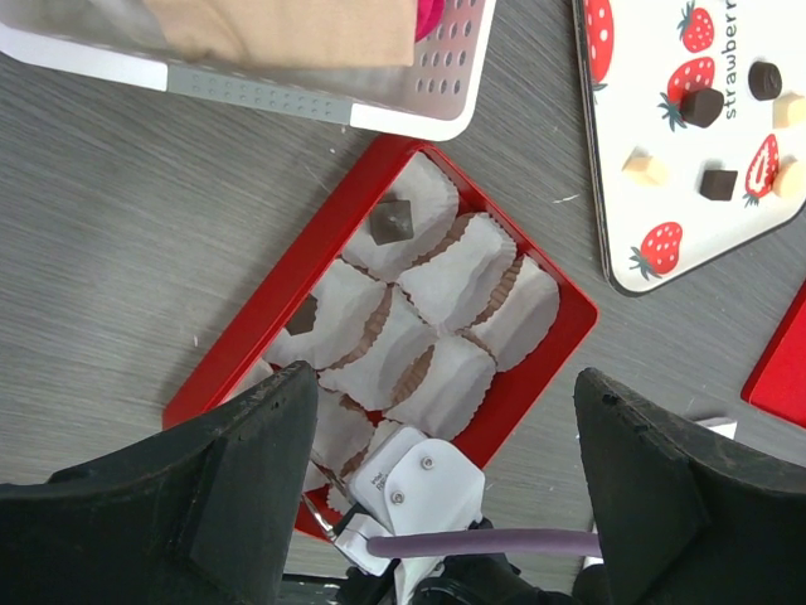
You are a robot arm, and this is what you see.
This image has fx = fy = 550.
Operator: Which lies at a smaller distance from the gripper's fingertips, the red box at <247, 337> or the white basket at <403, 112>?
Robot: white basket
Operator: The red box at <247, 337> stays where it is. Does the strawberry tray at <699, 68> need to move up or down in the image to get there?
Robot: down
Operator: Taking the red box at <247, 337> as the fixed target, in which direction, right or left, must the strawberry tray at <699, 68> travel within the frame?
Robot: left
